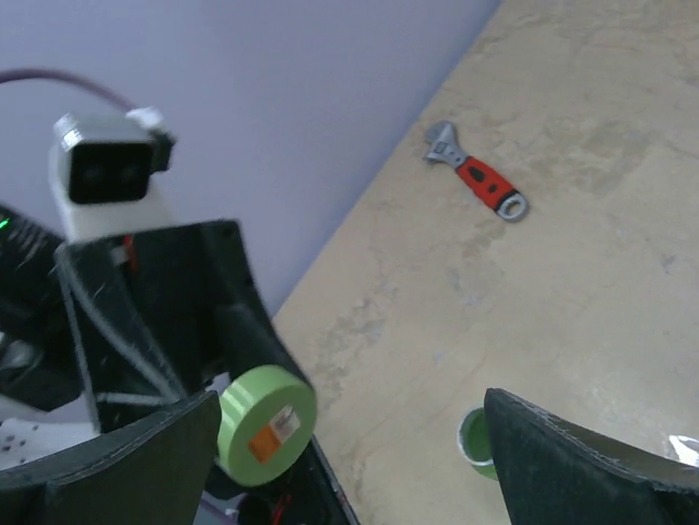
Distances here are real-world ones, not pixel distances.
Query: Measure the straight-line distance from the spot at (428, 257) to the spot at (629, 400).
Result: Somewhere around 0.289 m.
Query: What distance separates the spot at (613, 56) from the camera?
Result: Roughly 0.529 m.
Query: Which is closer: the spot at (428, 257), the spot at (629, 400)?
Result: The closer one is the spot at (629, 400).
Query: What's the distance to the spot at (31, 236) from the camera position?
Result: Around 0.284 m.
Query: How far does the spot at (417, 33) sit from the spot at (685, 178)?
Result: Approximately 0.480 m.
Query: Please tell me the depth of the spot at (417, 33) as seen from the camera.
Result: 0.743 m, roughly.
